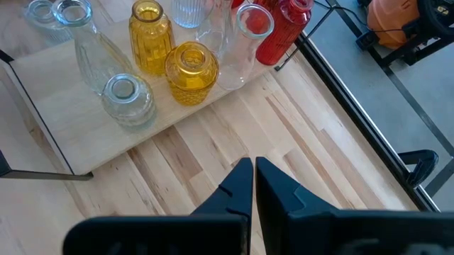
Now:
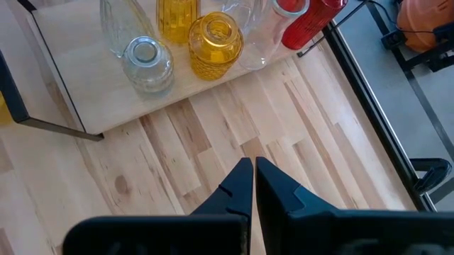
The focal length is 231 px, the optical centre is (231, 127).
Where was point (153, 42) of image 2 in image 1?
[130, 78]
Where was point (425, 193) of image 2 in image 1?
[419, 186]
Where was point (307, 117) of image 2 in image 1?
[293, 127]
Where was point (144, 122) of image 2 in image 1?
[132, 154]
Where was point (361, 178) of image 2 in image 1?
[354, 179]
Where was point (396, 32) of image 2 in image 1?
[368, 33]
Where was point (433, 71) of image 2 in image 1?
[409, 64]
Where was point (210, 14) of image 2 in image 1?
[182, 44]
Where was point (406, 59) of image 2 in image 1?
[382, 56]
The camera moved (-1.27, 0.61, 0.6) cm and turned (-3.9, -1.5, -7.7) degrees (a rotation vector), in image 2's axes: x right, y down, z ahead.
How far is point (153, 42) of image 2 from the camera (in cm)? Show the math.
In image 1: (130, 78)
Lens distortion: small
Corrected for the turn = (130, 78) rotated by (3.9, 1.5, 7.7) degrees = (144, 49)
Disparity in x = 144 - 153 = -9 px, too small to triangulate
Depth ≈ 26.1 cm
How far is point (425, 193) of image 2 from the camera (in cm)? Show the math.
In image 1: (419, 186)
Lens distortion: small
Corrected for the turn = (419, 186) rotated by (3.9, 1.5, 7.7) degrees = (417, 196)
Disparity in x = 417 - 425 = -8 px, too small to triangulate
Depth ≈ 45.6 cm
